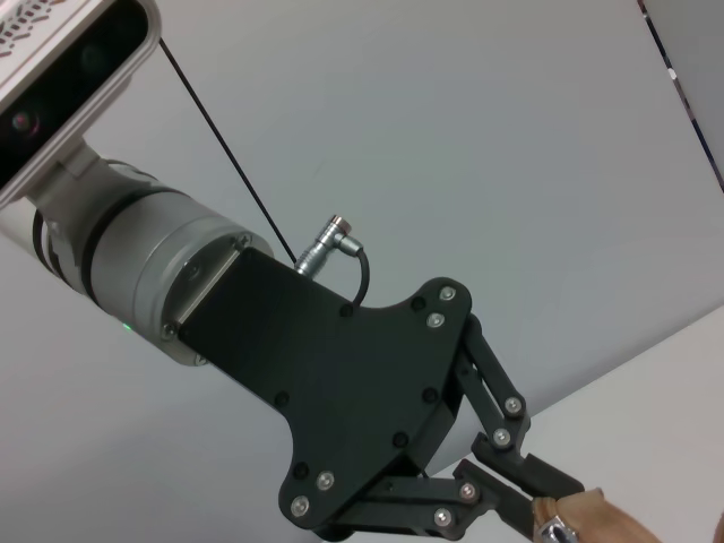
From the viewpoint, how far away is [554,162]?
0.671 meters

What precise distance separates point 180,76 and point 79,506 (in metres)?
0.408

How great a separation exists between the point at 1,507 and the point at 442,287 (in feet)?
1.936

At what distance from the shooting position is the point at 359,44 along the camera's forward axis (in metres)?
0.623

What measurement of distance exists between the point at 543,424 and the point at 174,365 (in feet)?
1.167

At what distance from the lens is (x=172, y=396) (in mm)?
650

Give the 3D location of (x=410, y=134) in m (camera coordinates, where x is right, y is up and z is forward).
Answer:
(0.038, 0.131, 0.644)

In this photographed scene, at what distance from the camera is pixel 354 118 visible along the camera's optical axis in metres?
0.634

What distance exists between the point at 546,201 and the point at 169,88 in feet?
1.212

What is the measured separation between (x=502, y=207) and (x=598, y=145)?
11.2cm

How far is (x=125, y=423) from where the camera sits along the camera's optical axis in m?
0.647

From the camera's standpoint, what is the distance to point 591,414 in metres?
0.640

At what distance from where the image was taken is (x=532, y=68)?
0.652 metres

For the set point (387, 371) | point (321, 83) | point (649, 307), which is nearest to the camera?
point (387, 371)

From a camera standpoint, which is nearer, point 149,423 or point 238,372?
point 238,372

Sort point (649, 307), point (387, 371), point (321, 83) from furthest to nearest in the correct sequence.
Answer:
1. point (649, 307)
2. point (321, 83)
3. point (387, 371)

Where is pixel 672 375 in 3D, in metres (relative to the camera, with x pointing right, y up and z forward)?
(0.277, -0.093, 0.633)

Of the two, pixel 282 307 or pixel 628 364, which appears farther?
pixel 628 364

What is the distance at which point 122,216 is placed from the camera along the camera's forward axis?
9.46 inches

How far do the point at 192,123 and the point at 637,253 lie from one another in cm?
45.3

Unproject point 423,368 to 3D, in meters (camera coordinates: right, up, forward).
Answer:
(0.017, -0.030, 0.214)

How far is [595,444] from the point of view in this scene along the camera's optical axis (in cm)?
59.7

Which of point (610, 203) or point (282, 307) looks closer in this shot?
point (282, 307)
